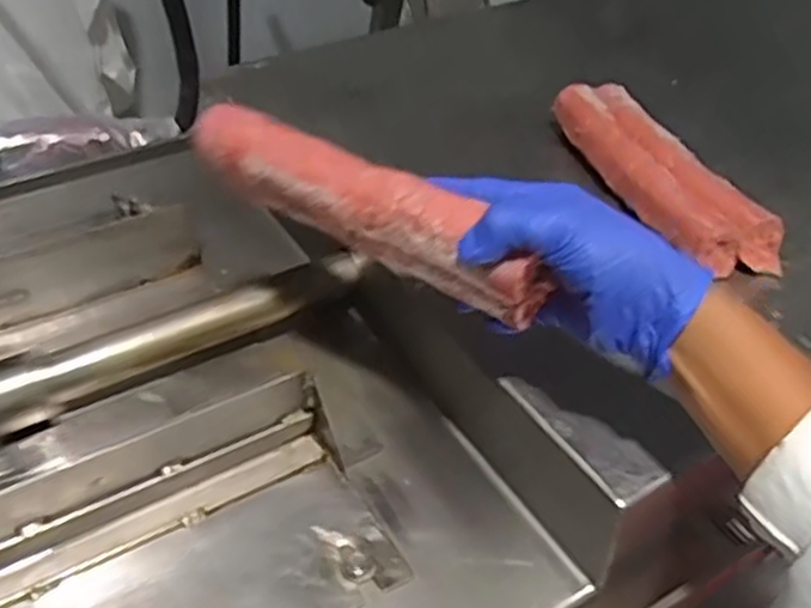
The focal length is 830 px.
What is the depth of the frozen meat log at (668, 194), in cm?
65.5
